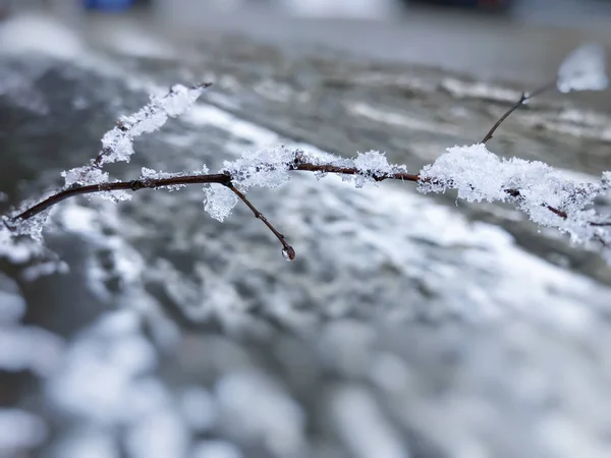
What does the bare branch at (270, 226) measure lengthwise?
Answer: Around 2.4 centimeters, longest side.
How far is the thin twig at (240, 194) from me, looking through this camera?
Answer: Around 18.0 centimeters.
